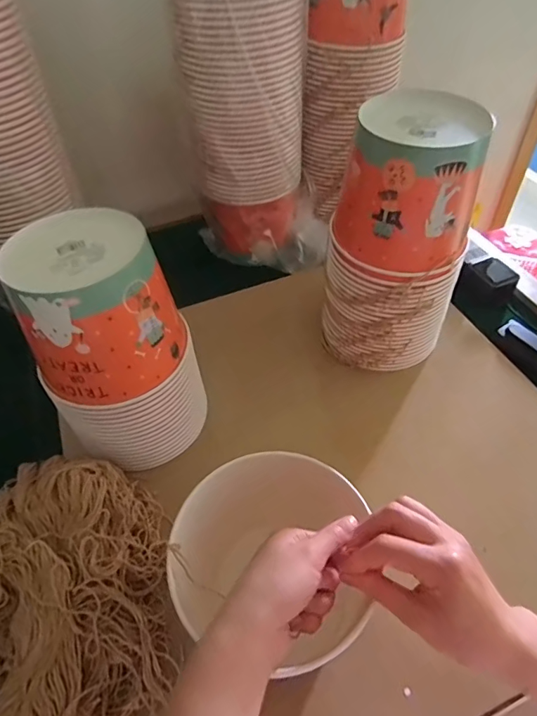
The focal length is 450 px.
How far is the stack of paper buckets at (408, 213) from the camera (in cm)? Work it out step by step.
Edges: (433, 90), (364, 368)
Real span: about 34.4 cm
Span in pixels = sqrt((433 - 364)^2 + (368 - 90)^2) = 286 px
Distance from the camera = focal length * real span / span in pixels = 450 * 34.4 / 286 = 54.1 cm
